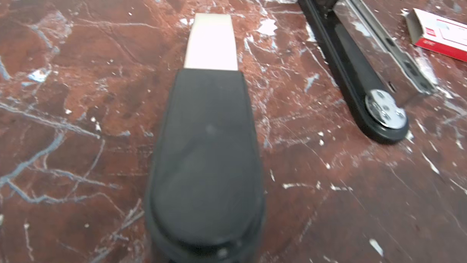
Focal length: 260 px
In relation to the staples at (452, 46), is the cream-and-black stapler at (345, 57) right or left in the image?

left

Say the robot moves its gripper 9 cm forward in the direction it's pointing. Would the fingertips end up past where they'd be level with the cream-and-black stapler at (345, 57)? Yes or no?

no

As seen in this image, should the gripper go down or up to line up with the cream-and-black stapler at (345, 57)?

up

